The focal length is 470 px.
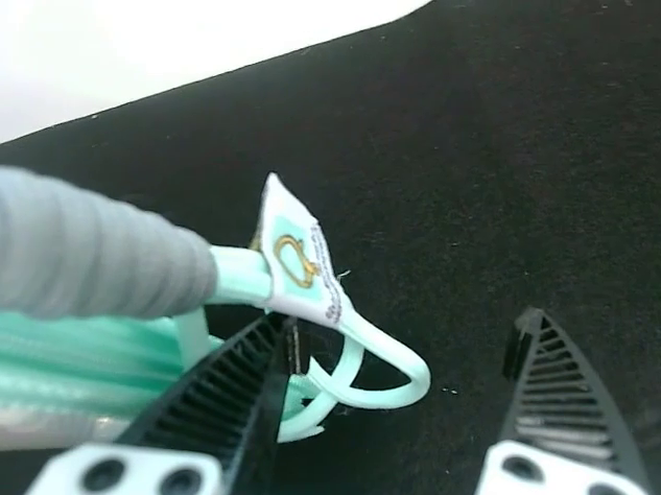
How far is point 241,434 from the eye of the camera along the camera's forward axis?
9.0cm

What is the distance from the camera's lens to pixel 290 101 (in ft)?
1.077

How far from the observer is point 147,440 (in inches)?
3.25

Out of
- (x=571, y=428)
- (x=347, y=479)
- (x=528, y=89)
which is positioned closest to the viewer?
(x=571, y=428)

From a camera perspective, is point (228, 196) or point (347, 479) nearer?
point (347, 479)

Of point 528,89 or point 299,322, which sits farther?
point 528,89

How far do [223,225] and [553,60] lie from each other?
21.7cm

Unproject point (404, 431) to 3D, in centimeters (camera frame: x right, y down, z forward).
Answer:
(3.0, 7.5, 19.4)

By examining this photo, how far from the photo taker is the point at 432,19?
32.6 centimetres

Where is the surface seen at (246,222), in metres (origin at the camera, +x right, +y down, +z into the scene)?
(-0.049, -0.015, 0.279)

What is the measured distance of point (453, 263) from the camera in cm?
22.9

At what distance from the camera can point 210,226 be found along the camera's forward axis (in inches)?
11.27

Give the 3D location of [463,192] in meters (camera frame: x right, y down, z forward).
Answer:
(0.070, -0.029, 0.249)

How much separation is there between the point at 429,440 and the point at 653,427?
7.8cm

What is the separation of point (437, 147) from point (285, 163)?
96 millimetres

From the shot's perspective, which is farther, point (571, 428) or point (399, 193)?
point (399, 193)

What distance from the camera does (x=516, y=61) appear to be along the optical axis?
0.285m

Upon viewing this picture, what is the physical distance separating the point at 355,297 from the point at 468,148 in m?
0.105

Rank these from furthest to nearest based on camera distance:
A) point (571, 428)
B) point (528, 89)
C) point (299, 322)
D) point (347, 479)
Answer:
point (528, 89)
point (347, 479)
point (299, 322)
point (571, 428)

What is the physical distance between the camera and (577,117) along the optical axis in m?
0.251

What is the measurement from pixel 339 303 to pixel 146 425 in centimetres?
6.0

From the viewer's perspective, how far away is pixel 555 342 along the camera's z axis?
108 mm

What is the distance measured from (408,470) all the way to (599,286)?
0.109m
